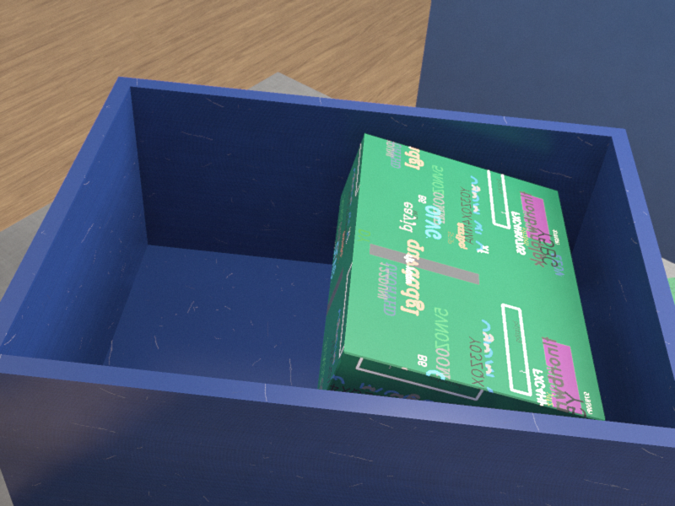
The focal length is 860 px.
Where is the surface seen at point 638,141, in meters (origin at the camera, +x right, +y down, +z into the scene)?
(0.412, -0.153, 1.182)

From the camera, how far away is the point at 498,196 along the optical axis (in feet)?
2.10

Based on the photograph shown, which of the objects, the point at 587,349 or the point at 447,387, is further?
the point at 587,349

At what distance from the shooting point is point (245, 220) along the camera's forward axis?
2.476ft

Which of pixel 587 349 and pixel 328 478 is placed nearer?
pixel 328 478

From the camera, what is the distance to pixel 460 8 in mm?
1251

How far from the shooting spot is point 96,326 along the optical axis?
2.137 feet

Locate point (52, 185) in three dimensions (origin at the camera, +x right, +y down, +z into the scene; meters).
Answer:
(-0.675, -0.159, 2.043)

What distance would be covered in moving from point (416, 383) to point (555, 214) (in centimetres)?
22.2

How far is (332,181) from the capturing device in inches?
28.25

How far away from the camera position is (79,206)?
1.909 ft

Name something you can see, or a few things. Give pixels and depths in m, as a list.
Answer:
- box (454, 289): 0.545 m

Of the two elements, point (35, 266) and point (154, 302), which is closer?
point (35, 266)

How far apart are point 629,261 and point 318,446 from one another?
0.846 feet

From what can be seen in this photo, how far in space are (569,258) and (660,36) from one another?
1.985ft

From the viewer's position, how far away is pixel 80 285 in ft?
1.98

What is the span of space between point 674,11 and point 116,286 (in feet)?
2.52

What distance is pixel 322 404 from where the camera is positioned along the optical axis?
459mm
